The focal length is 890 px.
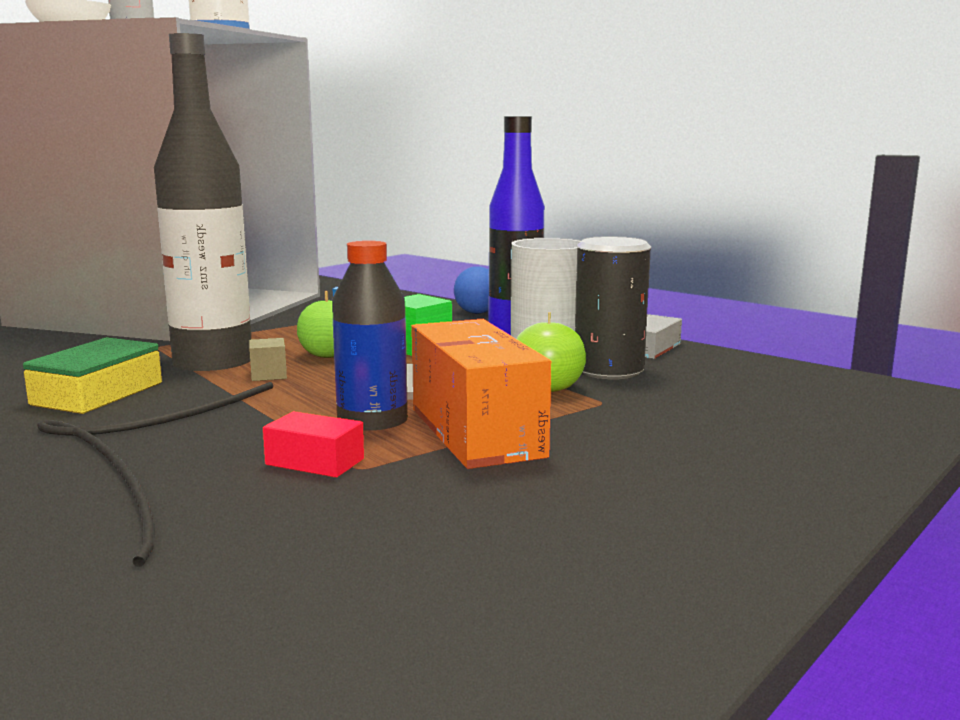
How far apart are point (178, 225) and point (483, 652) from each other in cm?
54.7

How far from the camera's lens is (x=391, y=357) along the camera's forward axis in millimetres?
675

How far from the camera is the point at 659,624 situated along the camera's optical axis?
0.426 metres

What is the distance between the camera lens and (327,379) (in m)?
0.814

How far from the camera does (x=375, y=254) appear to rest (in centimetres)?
66.3

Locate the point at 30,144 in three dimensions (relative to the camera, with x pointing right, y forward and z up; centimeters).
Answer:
(-47.3, 93.9, 22.7)

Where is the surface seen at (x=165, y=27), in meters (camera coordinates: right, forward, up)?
(-0.302, 0.857, 0.319)

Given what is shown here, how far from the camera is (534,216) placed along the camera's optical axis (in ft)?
3.084

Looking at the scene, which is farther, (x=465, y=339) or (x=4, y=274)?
(x=4, y=274)

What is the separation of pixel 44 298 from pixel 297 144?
0.352 metres

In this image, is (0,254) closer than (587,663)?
No

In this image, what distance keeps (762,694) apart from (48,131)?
2.866ft

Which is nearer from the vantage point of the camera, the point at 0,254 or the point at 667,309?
the point at 0,254

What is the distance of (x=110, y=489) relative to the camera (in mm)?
578

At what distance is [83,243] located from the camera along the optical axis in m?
0.951

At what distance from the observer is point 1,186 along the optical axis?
0.965 meters

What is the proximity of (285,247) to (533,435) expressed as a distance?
25.69 inches

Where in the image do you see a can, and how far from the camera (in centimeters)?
[612, 305], 79.3 centimeters
